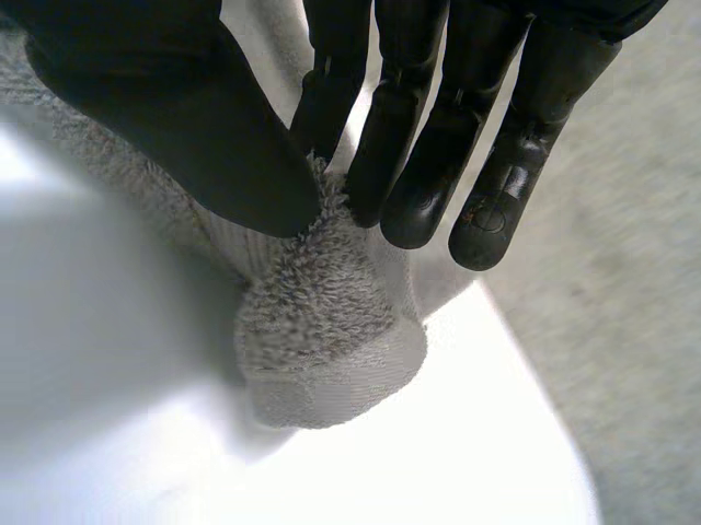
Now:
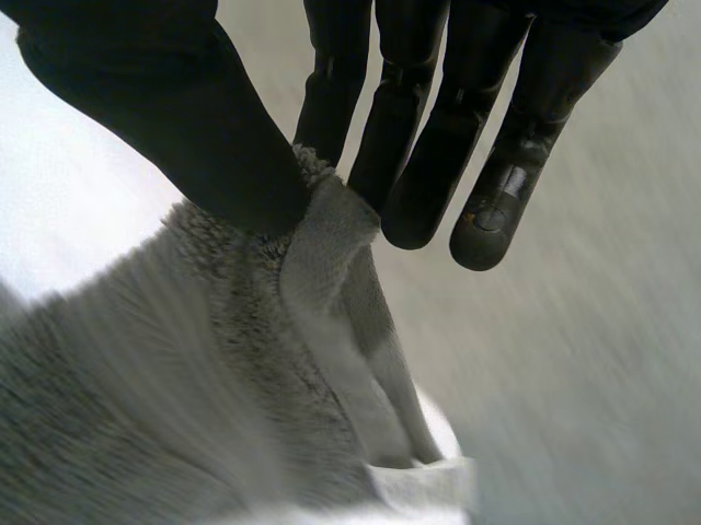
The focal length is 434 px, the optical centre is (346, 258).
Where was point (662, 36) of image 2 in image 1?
out of view
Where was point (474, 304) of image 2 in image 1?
[656, 358]
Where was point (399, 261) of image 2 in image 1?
[579, 290]
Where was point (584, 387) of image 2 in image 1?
out of view
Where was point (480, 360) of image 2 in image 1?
[643, 419]
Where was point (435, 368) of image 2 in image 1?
[586, 412]
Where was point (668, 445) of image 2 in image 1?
out of view
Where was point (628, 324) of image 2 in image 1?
out of view
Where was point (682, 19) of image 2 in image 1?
out of view
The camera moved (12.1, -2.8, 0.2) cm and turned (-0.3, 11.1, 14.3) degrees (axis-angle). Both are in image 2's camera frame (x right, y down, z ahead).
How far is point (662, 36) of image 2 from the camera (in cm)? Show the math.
Same point in image 1: out of view, so can't triangulate
Depth by eye ≈ 50.3 cm
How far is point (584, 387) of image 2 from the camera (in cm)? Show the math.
Same point in image 1: out of view, so can't triangulate
Depth by eye ≈ 61.6 cm
